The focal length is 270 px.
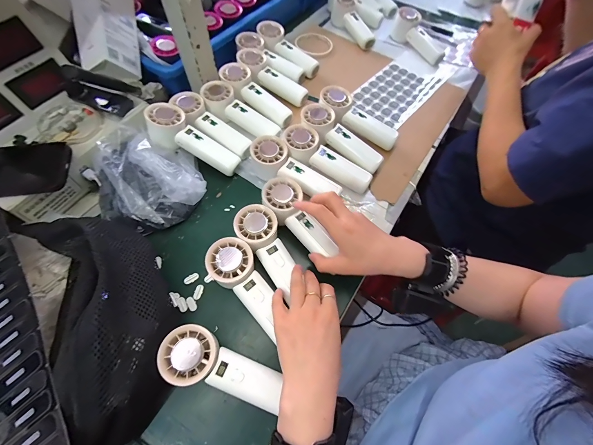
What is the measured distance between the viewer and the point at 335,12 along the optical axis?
0.675m

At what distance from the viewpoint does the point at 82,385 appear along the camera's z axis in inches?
9.55

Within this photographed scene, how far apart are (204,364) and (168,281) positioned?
13.1 cm

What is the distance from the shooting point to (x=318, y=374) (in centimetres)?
25.8

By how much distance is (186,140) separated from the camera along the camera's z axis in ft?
1.411

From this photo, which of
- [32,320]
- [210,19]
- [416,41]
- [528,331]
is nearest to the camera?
[32,320]

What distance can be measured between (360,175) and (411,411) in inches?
12.99

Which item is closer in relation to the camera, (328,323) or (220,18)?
(328,323)

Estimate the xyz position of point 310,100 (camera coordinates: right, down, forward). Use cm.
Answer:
(3.0, -25.0, 55.8)

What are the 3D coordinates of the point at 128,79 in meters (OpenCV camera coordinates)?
(-0.300, -0.255, 0.486)

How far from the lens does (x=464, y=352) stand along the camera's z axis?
1.343ft

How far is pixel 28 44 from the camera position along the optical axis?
1.310 feet

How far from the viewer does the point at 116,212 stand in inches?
15.38

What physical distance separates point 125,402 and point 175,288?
0.136 meters

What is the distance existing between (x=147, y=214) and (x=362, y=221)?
30.2 cm

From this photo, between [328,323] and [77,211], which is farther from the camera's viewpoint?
[77,211]

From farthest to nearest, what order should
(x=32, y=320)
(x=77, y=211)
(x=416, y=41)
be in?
(x=416, y=41) > (x=77, y=211) > (x=32, y=320)

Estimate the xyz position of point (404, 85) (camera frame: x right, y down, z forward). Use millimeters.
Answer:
(235, -298, 593)

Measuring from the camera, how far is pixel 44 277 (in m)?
0.350

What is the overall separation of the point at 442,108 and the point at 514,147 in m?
0.212

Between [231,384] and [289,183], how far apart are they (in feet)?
0.855

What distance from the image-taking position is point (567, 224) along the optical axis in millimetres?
416

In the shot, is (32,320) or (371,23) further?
(371,23)
